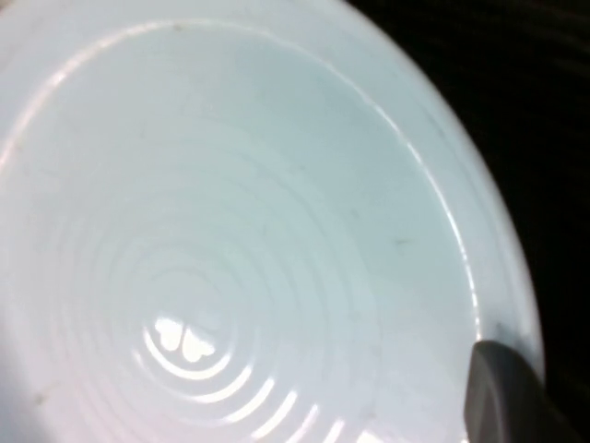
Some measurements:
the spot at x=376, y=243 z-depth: 5.4in
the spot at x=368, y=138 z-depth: 5.3in
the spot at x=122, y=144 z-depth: 6.6in
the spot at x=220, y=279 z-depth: 6.2in
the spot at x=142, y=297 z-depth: 6.7in
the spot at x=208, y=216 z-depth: 6.2in
